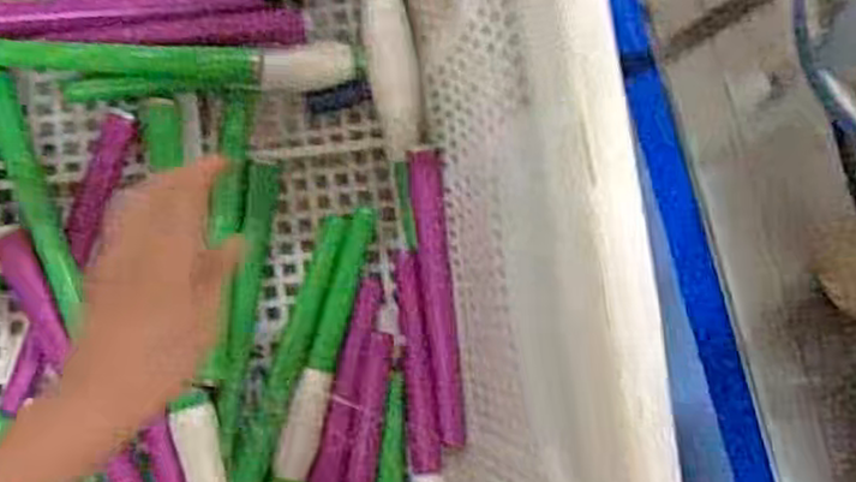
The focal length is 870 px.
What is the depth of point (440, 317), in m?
0.590
